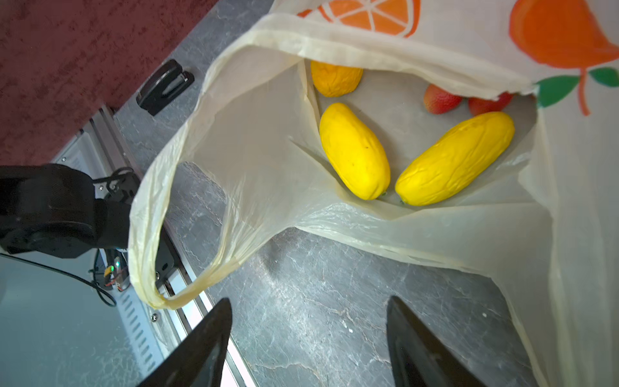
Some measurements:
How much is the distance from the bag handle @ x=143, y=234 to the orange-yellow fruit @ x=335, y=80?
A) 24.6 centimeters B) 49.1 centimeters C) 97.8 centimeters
A
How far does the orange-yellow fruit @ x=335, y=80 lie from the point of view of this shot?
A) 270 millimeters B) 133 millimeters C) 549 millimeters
A
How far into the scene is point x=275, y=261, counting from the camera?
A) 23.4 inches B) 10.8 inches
B
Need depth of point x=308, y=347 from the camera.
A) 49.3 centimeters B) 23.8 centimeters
B
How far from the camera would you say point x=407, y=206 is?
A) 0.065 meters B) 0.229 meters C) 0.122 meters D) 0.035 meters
B
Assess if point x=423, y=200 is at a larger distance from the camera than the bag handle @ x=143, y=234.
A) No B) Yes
B
